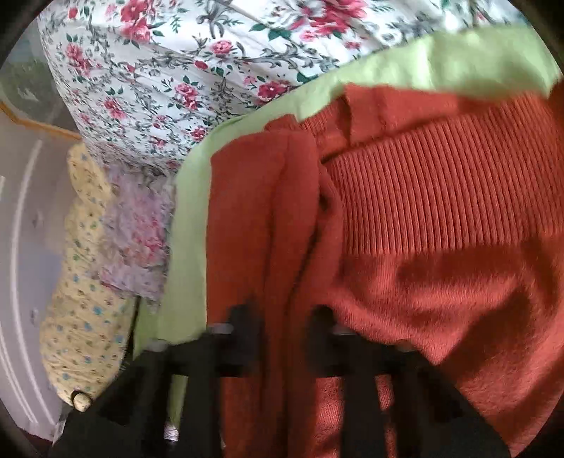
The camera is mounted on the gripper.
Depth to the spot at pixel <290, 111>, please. Roughly 6.3 in.
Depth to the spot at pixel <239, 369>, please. Roughly 2.6 in.
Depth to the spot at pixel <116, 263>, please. Roughly 19.6 in.
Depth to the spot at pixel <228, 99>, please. Roughly 7.8 in.
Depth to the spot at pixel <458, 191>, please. Roughly 2.8 in.
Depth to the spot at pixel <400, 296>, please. Roughly 3.6 in.
